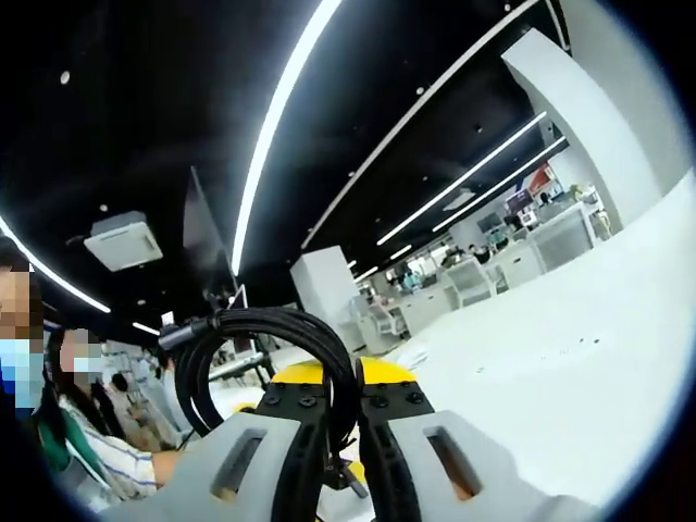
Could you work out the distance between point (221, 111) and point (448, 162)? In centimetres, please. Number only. 365
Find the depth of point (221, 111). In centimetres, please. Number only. 154
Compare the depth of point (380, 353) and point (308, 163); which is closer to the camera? point (308, 163)
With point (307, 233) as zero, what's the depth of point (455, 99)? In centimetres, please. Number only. -219
